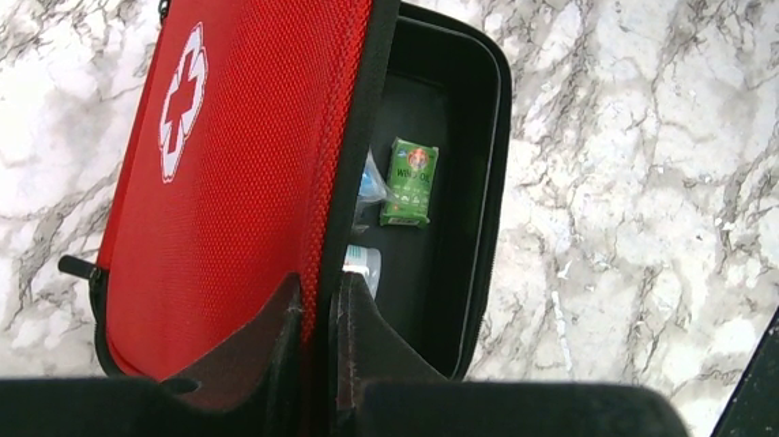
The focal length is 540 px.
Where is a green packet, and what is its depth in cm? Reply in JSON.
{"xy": [414, 161], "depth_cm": 39.5}
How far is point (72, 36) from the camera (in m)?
0.404
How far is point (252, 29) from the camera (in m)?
0.166
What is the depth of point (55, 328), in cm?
37.1
